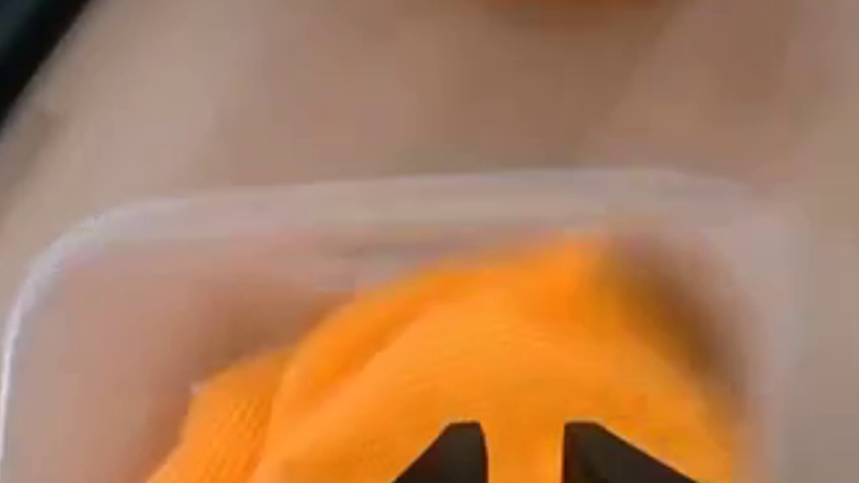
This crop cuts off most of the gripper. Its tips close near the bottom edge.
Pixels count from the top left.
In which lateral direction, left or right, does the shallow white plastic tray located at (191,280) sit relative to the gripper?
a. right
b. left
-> b
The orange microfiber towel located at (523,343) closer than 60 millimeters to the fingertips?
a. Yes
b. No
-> a
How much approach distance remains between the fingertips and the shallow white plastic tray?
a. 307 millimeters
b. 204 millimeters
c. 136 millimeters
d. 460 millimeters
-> c
